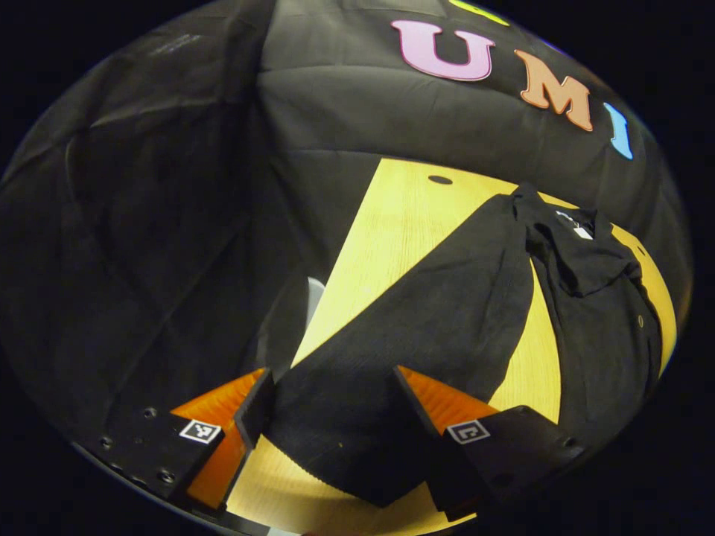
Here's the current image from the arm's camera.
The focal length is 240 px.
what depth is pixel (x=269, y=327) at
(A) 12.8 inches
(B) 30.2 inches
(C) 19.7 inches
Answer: (B) 30.2 inches
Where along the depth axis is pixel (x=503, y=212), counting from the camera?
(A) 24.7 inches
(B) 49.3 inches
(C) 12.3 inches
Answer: (C) 12.3 inches
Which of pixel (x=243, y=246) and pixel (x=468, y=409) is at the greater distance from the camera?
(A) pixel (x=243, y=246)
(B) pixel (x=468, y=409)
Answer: (A) pixel (x=243, y=246)
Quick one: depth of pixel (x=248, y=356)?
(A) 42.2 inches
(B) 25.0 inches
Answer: (B) 25.0 inches
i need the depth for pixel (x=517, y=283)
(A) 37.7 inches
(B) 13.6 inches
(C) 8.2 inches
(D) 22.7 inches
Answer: (C) 8.2 inches
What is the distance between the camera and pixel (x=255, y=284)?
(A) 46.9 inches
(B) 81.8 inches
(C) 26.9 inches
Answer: (C) 26.9 inches
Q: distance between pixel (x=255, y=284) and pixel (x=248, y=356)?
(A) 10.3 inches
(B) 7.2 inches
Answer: (A) 10.3 inches
